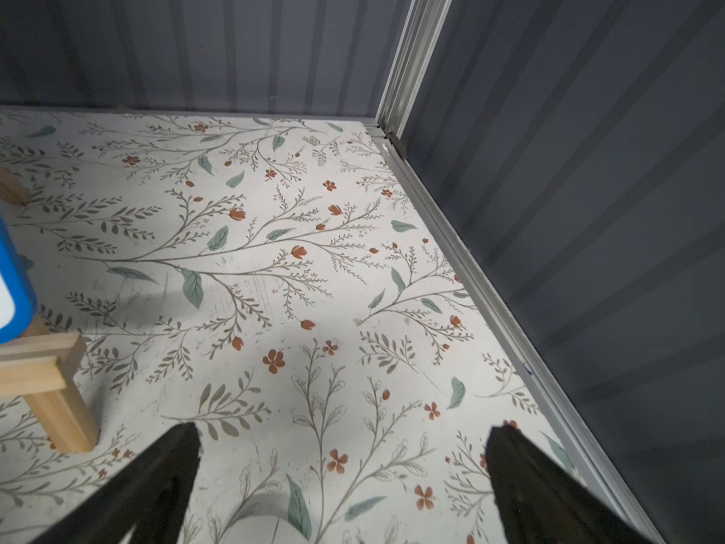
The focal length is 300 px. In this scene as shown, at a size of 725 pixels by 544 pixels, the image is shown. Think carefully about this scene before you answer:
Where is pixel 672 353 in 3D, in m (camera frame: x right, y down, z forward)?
(0.254, 0.063, 0.266)

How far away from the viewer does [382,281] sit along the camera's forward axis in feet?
1.024

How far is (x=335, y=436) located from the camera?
218 mm

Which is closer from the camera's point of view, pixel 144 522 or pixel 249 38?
pixel 144 522

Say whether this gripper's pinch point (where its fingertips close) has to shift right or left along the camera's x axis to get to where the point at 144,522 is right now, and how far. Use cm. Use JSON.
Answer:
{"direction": "left", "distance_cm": 4.9}

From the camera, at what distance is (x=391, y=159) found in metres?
0.490

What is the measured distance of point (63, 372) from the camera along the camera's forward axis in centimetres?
11.9

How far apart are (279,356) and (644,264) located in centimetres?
31.5

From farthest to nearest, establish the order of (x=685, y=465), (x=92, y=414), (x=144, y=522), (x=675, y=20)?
(x=685, y=465) > (x=675, y=20) > (x=92, y=414) > (x=144, y=522)

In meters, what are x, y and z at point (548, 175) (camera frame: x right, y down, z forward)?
(0.195, -0.095, 0.332)

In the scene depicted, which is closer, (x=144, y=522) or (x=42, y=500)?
(x=144, y=522)

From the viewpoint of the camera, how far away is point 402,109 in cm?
52.2

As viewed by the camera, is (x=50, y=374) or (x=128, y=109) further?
(x=128, y=109)

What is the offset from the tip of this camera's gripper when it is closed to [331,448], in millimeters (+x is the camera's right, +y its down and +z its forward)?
(-17, 65, 117)

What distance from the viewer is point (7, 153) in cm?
27.5

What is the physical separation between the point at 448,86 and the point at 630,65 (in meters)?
0.221

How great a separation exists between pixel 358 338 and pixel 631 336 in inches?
9.73

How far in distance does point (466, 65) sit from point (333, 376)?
40.4cm

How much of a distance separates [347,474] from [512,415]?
149 mm

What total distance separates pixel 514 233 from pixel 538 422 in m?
0.195

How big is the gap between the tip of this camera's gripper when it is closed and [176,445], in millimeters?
49

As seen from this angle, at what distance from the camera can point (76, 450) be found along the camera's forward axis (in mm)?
168

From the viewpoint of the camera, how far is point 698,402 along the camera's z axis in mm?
257

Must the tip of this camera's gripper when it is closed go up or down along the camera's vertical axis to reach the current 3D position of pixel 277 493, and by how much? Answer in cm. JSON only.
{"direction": "down", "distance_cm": 8.0}

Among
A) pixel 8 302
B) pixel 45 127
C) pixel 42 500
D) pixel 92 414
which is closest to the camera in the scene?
pixel 8 302

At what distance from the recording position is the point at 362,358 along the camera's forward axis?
0.258 m

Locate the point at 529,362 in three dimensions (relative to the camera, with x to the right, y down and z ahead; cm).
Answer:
(17.5, 8.8, 33.2)
